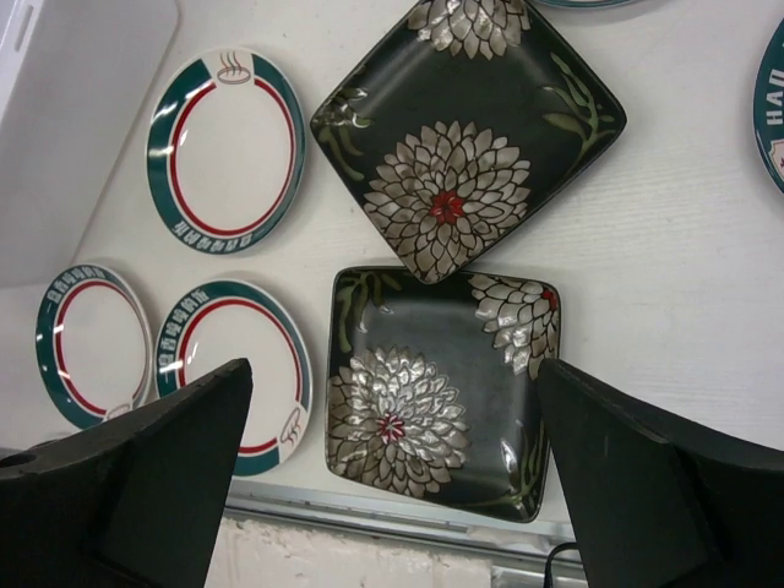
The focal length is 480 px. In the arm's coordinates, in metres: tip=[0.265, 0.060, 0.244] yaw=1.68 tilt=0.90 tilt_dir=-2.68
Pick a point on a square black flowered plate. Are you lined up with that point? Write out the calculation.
Square black flowered plate: pixel (472, 113)
Going straight down, the gripper lands at: (519, 321)
Error right in the image ≈ -0.034 m
Error up in the image ≈ 0.165 m
Image right, in the arm's axes = (cos(yaw), sin(yaw)) = (cos(1.68), sin(1.68)) = (-0.109, 0.994)
Image up, in the arm's axes = (-sin(yaw), cos(yaw)) = (-0.994, -0.109)
Move = error right × image right + error up × image up = -0.034 × (-0.109, 0.994) + 0.165 × (-0.994, -0.109) = (-0.160, -0.052) m
New position = tip + move = (0.265, 0.060) + (-0.160, -0.052) = (0.105, 0.008) m
Distance to move = √((-0.160)² + (-0.052)²) = 0.168 m
Lined up (within 0.02 m)? 0.168 ≥ 0.02, so no
